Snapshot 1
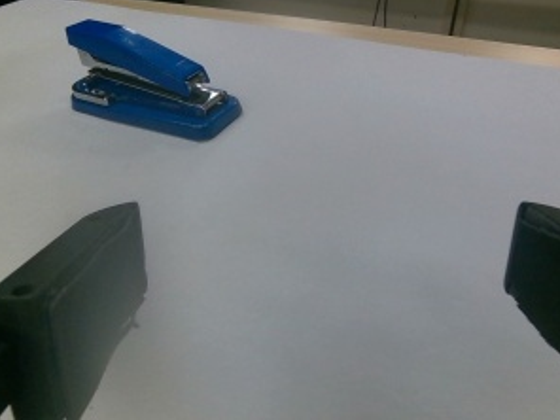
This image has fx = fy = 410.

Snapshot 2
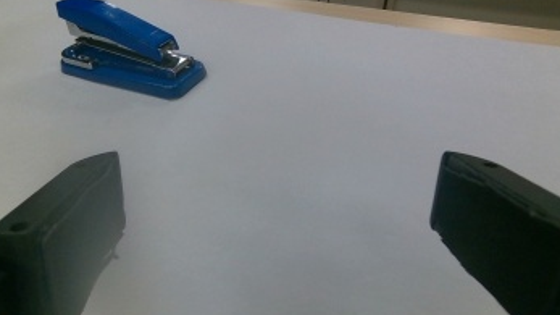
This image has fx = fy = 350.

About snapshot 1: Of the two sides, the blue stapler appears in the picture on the left.
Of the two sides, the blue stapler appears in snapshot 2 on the left.
